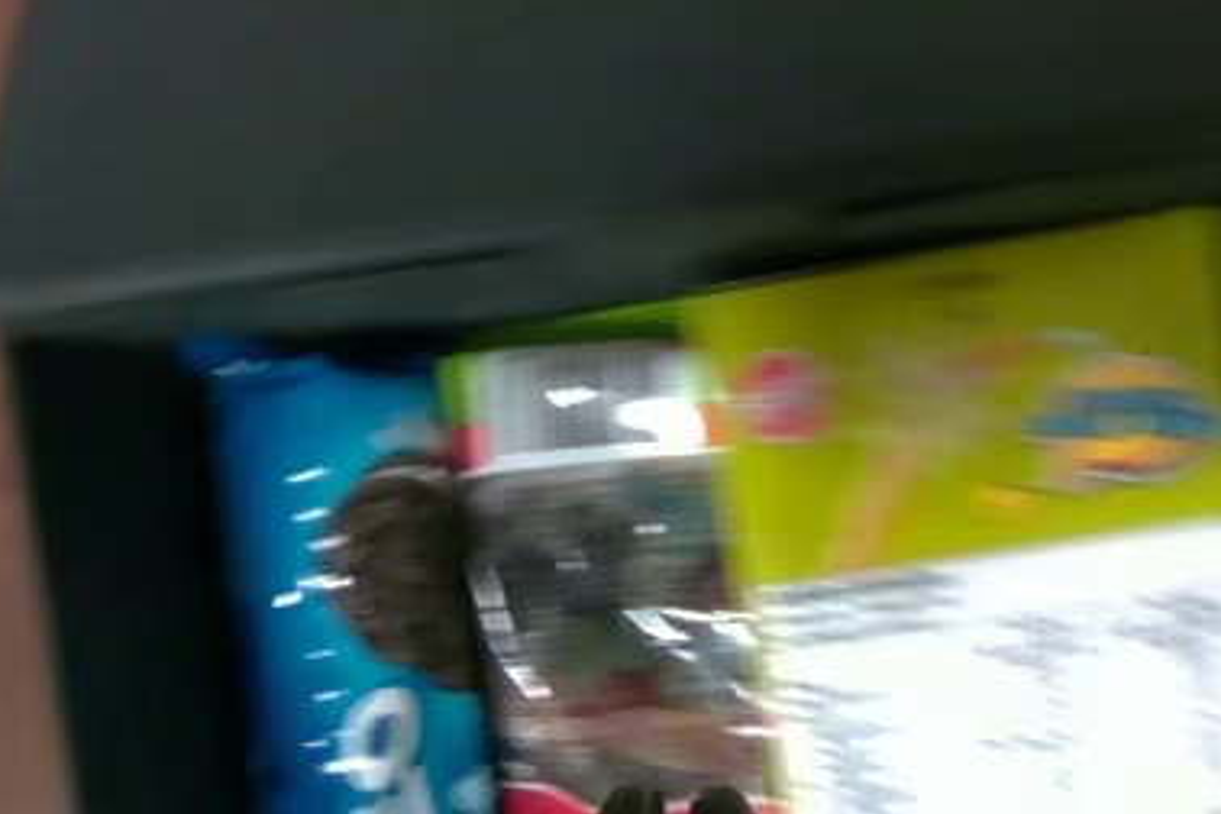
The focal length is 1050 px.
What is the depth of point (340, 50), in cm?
15.2
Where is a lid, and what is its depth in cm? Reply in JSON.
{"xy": [360, 82], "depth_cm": 14.9}
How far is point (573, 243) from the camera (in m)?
0.14
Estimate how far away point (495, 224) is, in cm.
13.6
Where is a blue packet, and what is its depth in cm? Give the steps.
Position in the image: (340, 502)
Endpoints: (251, 705), (475, 673)
Span in the image = √((475 − 251)² + (705 − 673)²) = 226 px
Real span ≈ 3.9 cm
Distance = focal length × real span ÷ span in the image = 1050 × 3.9 ÷ 226 = 18.1 cm
